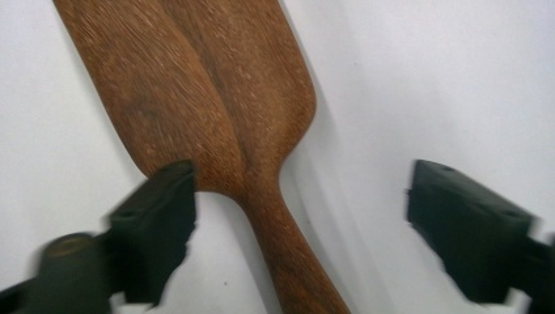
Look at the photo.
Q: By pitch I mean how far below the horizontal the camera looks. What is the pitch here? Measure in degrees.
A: 83
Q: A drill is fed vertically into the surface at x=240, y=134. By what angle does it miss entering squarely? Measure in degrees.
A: 12
